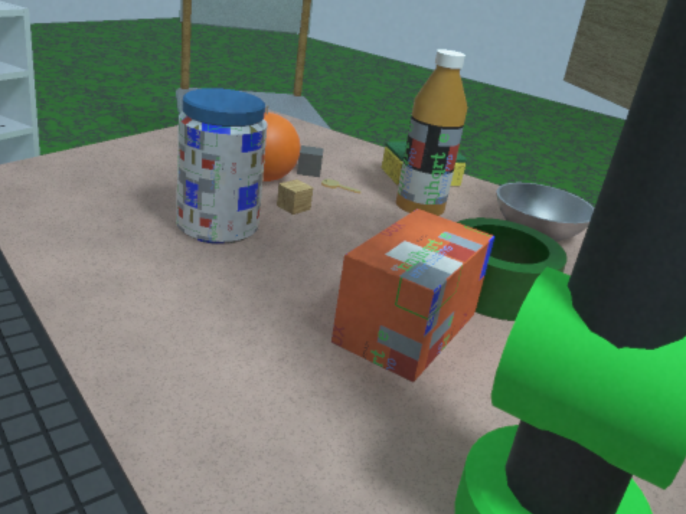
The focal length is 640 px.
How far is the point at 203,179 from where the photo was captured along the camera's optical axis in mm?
563

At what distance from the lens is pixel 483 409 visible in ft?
1.449

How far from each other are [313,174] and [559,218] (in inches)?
11.77

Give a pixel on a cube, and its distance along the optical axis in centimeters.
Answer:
(294,196), 66.9 centimeters

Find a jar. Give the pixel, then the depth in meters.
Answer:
(219,164), 0.556 meters

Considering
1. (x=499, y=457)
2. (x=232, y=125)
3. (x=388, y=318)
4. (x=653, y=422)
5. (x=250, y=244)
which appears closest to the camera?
(x=653, y=422)

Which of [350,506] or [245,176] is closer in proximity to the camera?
[350,506]

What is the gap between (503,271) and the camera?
20.74 inches

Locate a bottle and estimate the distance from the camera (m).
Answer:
(434, 137), 0.678 m

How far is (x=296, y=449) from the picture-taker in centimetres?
38.8

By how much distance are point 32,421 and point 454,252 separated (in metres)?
0.294

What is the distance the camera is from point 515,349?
28.8 centimetres

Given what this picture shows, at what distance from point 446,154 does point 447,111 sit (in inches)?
1.92

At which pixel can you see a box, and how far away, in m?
[410, 291], 0.431 m

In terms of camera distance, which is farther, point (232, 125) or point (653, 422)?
point (232, 125)

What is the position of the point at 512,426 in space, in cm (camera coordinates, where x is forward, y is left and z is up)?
(37.7, -9.9, -10.0)

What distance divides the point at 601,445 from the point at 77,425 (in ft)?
0.891

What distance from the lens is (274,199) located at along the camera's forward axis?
70.8cm

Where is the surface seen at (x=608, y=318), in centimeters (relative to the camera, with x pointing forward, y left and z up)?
(27.2, -11.4, -2.6)

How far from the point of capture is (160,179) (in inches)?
28.17

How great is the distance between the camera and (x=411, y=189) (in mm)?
713
